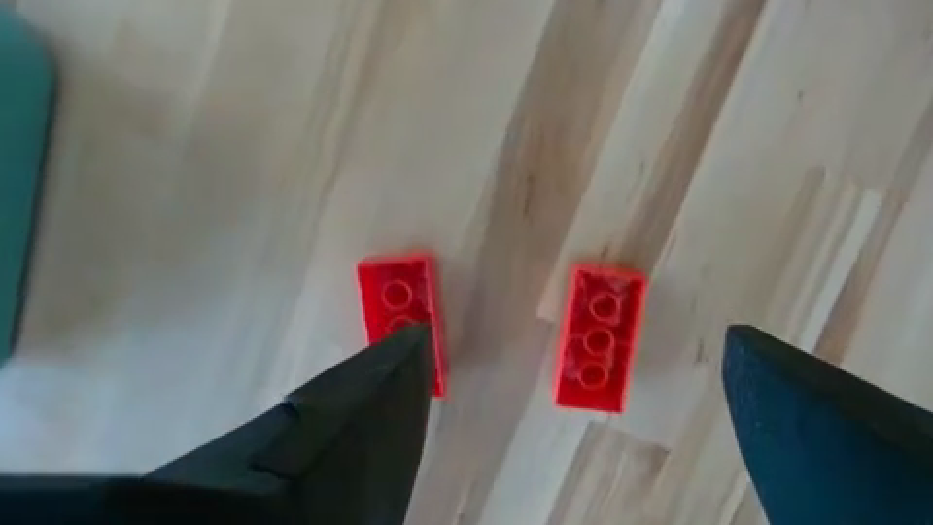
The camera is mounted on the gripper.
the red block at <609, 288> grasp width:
1.3 in.
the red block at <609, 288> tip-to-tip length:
2.6 in.
